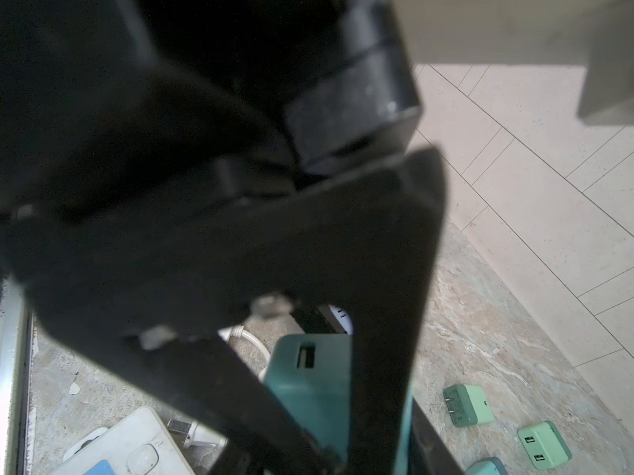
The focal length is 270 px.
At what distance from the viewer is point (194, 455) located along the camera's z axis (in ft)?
0.676

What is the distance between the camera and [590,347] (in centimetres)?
46.4

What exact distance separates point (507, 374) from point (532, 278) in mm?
246

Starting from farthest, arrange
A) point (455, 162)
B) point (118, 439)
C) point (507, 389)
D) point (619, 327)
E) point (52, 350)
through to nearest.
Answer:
point (455, 162)
point (619, 327)
point (507, 389)
point (52, 350)
point (118, 439)

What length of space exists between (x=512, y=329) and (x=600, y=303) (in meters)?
0.163

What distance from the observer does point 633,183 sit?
16.56 inches

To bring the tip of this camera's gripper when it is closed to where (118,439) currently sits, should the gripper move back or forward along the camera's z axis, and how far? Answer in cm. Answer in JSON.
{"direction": "forward", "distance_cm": 8.7}

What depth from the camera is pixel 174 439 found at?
195mm

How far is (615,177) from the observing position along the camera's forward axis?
43.6 cm

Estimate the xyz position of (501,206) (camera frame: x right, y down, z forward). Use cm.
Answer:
(41.0, -6.3, 58.1)

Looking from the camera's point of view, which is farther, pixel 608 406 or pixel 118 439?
pixel 608 406

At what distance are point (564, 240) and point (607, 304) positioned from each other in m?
0.122

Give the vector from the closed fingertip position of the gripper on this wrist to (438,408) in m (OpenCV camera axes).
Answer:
(0.147, 0.140, 0.218)

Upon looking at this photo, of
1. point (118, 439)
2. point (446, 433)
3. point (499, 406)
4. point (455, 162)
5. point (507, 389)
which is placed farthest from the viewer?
point (455, 162)

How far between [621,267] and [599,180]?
144 millimetres

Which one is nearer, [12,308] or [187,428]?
[187,428]

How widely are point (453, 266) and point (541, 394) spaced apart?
0.755ft

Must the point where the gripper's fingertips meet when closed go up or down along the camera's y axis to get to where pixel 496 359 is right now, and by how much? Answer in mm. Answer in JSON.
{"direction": "down", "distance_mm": 124}

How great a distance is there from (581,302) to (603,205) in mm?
168

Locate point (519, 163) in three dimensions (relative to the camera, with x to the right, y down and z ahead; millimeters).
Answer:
(423, -142, 549)

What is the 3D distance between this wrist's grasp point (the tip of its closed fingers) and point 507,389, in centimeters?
42.1

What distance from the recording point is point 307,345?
0.082m

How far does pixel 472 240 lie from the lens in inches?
24.97

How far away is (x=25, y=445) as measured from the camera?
18.5cm

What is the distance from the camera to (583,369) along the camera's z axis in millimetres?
472

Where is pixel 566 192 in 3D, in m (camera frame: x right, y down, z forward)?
(0.470, -0.079, 0.488)
